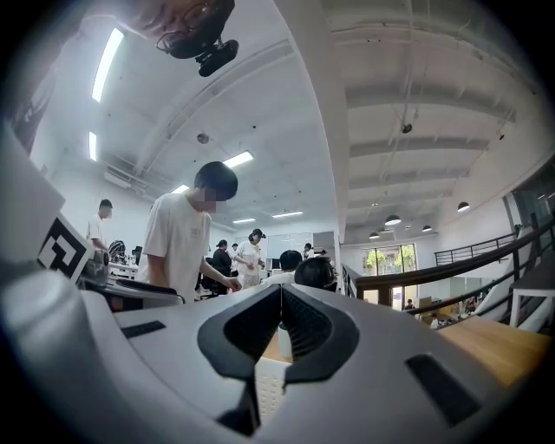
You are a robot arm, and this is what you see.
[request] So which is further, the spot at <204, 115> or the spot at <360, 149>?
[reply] spot at <360, 149>
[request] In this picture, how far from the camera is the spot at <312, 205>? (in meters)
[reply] 5.74
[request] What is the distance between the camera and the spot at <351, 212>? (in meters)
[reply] 5.79
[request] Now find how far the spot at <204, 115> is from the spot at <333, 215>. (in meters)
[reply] 5.30
